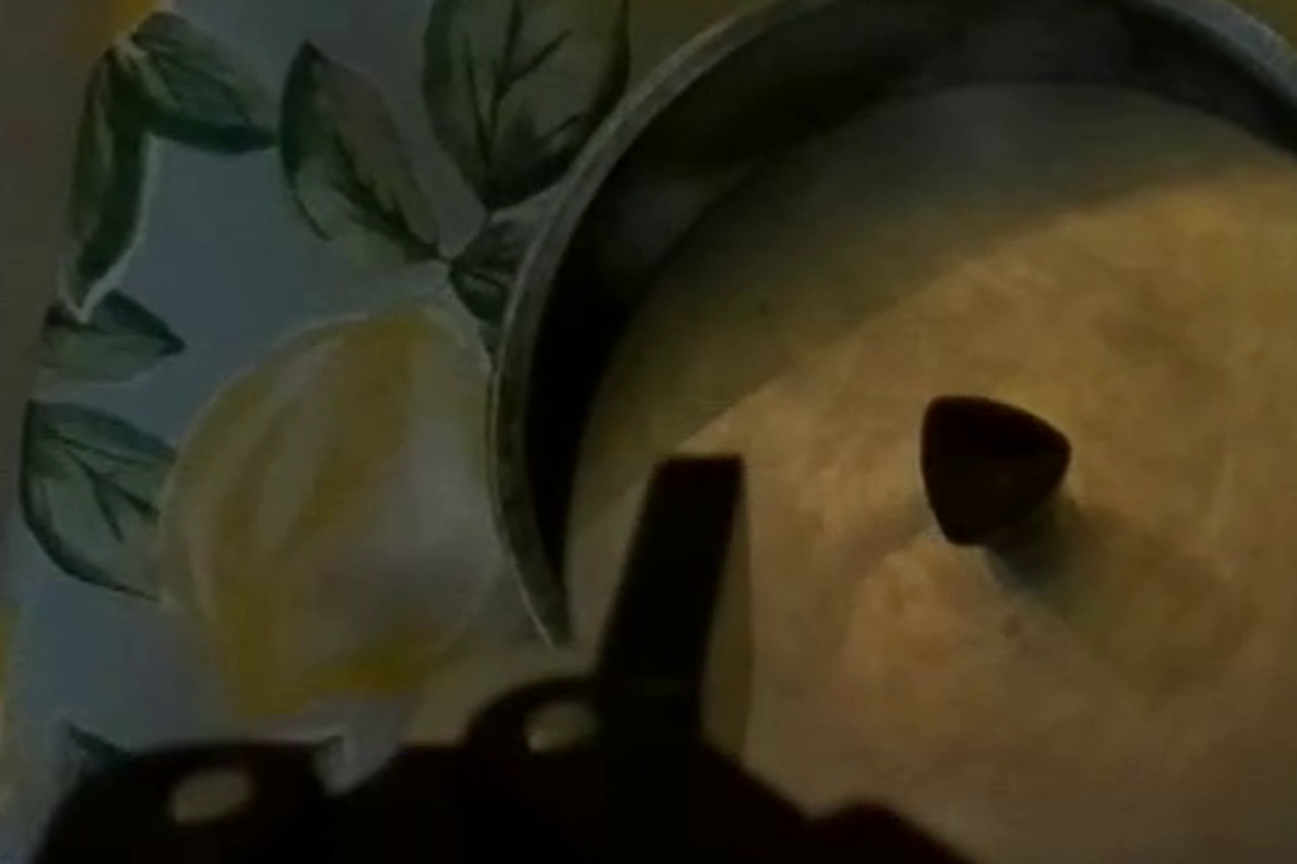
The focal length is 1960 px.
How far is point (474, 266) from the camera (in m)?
0.370
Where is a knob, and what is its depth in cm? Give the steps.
Position in the image: (993, 469)
Opposite edges: (923, 472), (1065, 472)
Size in pixels = 1065 - 923 = 142 px
Physical size ~ 2.0 cm
Depth = focal length * physical size / size in pixels = 1960 * 2.0 / 142 = 27.6 cm
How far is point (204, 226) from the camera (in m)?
0.362
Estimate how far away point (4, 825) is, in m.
0.396
